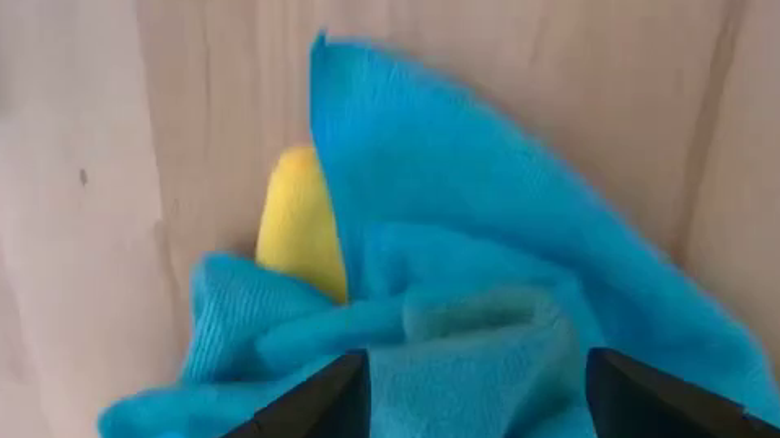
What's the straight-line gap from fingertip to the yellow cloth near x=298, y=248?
9.6 centimeters.
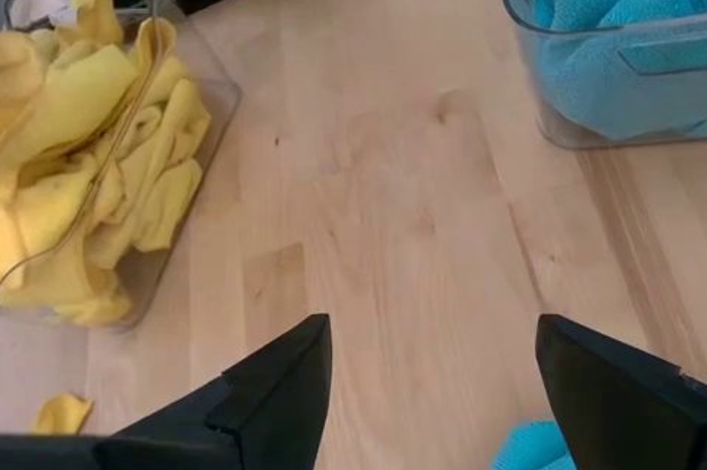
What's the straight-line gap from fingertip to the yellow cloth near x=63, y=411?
35.3 centimeters.
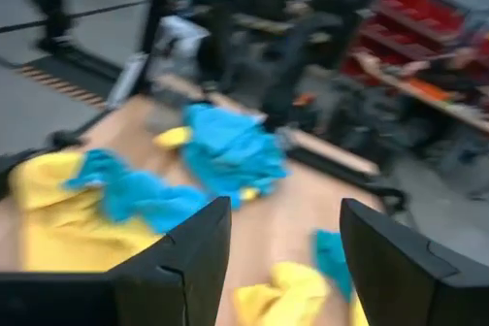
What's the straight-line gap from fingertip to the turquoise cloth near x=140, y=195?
44.2 centimeters.
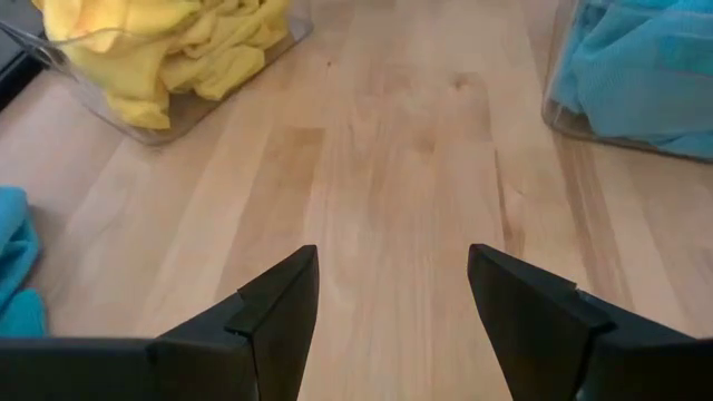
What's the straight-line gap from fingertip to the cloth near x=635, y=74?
22.3 centimeters.
